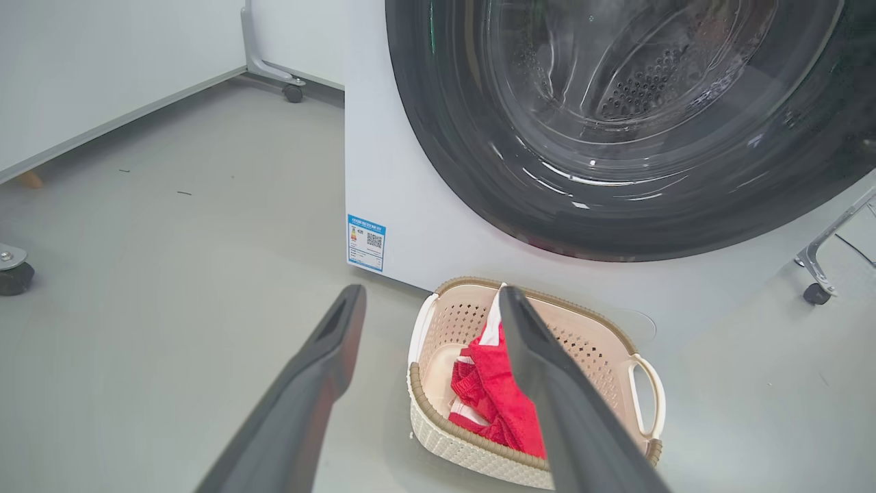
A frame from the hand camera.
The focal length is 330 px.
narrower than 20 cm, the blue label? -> Yep.
